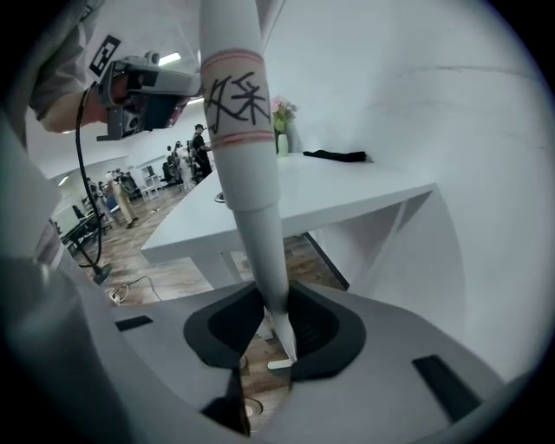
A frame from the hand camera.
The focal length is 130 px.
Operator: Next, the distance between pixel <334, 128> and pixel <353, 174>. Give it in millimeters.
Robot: 456 mm
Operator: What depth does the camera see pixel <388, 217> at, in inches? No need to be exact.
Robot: 13 in
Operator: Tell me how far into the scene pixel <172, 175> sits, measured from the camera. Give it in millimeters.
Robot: 3236 mm
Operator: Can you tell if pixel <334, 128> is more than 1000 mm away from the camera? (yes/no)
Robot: no
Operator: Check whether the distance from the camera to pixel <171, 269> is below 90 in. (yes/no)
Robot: yes
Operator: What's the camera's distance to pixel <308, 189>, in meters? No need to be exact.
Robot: 0.21 m
